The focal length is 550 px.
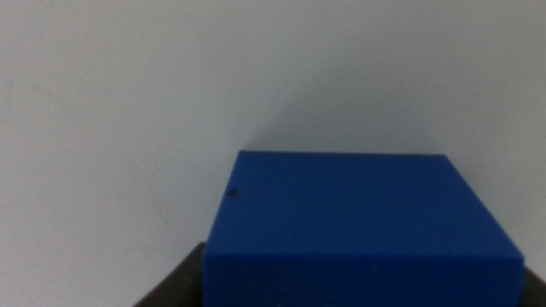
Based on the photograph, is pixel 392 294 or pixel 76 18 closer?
pixel 392 294

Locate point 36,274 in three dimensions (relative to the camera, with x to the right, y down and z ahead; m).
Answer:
(-0.065, 0.033, 0.161)

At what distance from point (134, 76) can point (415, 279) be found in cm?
8.6

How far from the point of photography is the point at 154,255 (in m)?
0.156

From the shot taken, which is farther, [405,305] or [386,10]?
[386,10]

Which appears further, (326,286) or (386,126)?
(386,126)

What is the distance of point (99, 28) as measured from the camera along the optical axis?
0.137 m

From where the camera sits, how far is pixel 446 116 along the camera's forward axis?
0.137 m

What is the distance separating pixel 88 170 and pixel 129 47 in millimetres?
35

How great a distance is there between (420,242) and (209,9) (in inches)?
2.97

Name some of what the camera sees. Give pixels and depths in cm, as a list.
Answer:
- blue cube (361,244): 9.4 cm

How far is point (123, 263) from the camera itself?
0.158 m

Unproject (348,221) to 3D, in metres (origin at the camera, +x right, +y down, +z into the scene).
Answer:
(0.014, 0.013, 0.103)

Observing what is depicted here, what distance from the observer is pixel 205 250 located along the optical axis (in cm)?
9.3

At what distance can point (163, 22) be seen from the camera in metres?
0.136

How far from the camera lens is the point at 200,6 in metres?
0.134

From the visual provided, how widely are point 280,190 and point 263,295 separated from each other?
0.030 metres

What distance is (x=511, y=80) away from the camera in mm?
133
